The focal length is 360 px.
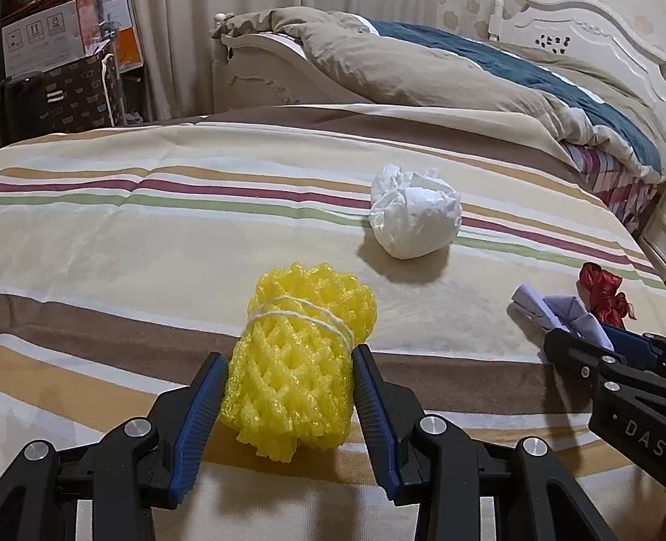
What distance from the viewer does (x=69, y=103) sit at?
2.199 feet

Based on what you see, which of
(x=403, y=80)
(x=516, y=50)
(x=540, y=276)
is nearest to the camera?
(x=540, y=276)

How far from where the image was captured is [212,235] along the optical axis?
20.2 centimetres

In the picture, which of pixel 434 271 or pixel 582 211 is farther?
pixel 582 211

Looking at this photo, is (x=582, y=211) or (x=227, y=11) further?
(x=227, y=11)

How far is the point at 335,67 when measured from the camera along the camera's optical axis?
22.97 inches

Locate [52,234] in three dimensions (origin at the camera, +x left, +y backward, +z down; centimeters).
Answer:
(18.6, -18.3, -2.5)

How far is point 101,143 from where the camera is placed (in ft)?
0.89

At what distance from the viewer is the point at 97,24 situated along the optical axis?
86.5cm

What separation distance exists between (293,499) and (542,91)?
2.221ft

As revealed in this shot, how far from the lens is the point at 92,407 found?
0.380 feet

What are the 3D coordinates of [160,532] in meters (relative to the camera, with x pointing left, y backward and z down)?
(0.057, -0.089, 0.093)

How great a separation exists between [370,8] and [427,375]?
2.33 m

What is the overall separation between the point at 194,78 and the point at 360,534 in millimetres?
1955

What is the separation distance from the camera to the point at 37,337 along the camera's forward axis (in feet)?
0.43

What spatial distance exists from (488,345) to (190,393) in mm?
146

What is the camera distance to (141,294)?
0.536 ft

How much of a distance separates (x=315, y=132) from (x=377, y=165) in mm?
73

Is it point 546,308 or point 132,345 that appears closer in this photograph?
point 132,345

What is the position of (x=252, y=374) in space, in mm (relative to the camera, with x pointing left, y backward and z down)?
(23, -99, 31)

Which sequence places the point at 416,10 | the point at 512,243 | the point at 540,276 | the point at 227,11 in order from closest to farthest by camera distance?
the point at 540,276
the point at 512,243
the point at 227,11
the point at 416,10

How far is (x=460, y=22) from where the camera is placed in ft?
6.78

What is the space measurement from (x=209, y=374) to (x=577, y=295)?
0.24 metres
